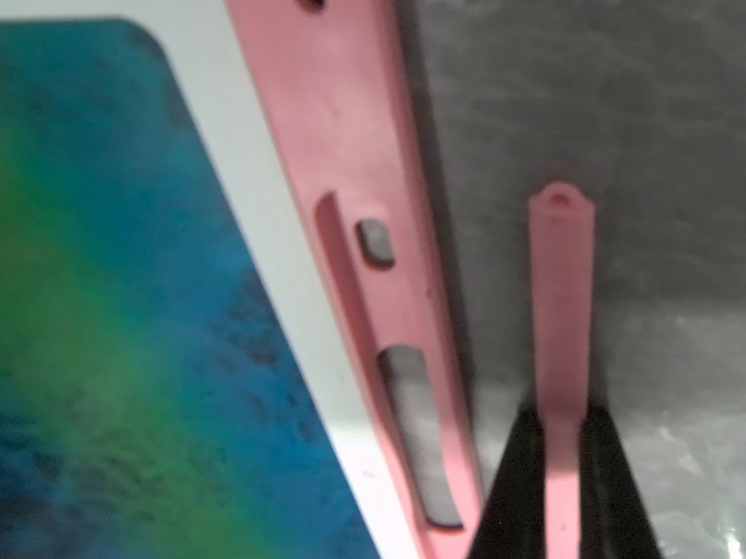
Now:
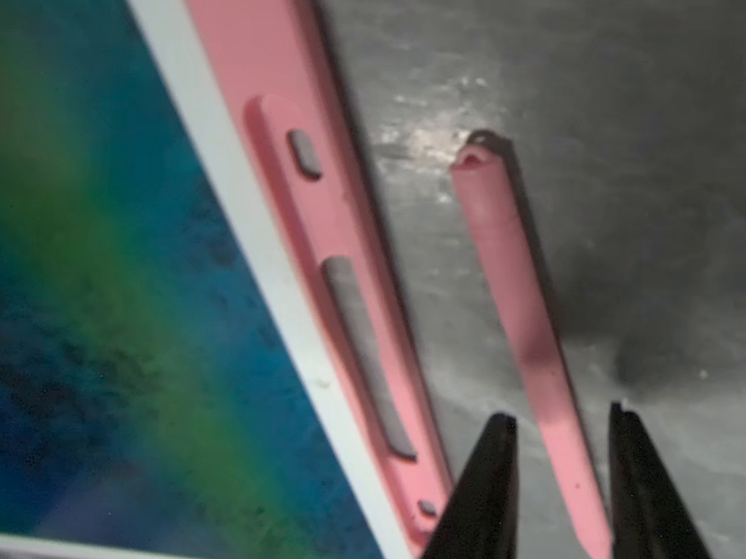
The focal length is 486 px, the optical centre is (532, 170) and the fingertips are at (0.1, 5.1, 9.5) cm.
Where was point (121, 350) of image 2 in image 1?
[114, 457]
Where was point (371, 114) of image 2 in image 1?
[460, 199]
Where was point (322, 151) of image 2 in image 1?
[407, 245]
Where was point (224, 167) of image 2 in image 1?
[280, 264]
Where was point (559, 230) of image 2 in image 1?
[651, 306]
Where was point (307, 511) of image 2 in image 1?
out of view
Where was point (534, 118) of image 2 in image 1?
[644, 203]
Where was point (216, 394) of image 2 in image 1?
[233, 492]
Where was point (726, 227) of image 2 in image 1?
out of view
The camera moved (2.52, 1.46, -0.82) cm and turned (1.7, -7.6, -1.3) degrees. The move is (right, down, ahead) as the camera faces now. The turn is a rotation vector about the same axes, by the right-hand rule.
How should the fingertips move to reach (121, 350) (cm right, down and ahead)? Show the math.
Same point in image 1: (114, 457)
Lens distortion: small
Corrected for the turn = (114, 457) rotated by (-1.7, 7.6, 1.3) degrees = (204, 439)
Shift in y = 439 - 350 = 89 px
Pixels from centre = 439 - 170 = 269 px
Depth = (focal length * move down - pixels from centre * move ahead) / shift = (486 * 1.46 - 269 * (-0.82)) / 89 = (709.56 - (-220.58)) / 89 = 930.14 / 89 = 10.5 cm
Right of the camera ≈ -8.9 cm
Down from the camera ≈ 3.6 cm
Offset = (right, down, depth) - fingertips = (-8.9, 3.6, 10.5) - (0.1, 5.1, 9.5) = (-9.0, -1.5, 1.0) cm
Between the fingers? no
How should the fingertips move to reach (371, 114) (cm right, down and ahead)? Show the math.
Same point in image 1: (460, 199)
Lens distortion: small
Corrected for the turn = (460, 199) rotated by (-1.7, 7.6, 1.3) degrees = (524, 212)
Shift in x = 524 - 371 = 153 px
Pixels from centre = 524 - 532 = -8 px
Depth = (focal length * move right - pixels from centre * move ahead) / shift = (486 * 2.52 - (-8) * (-0.82)) / 153 = (1224.72 - 6.56) / 153 = 1218.16 / 153 = 8.0 cm
Right of the camera = (x - centre x) * depth / focal length = (371 - 532) * 8.0 / 486 = -2.7 cm
Down from the camera = (y - centre y) * depth / focal length = (114 - 170) * 8.0 / 486 = -0.9 cm
Offset = (right, down, depth) - fingertips = (-2.7, -0.9, 8.0) - (0.1, 5.1, 9.5) = (-2.8, -6.0, -1.5) cm
Between the fingers? no
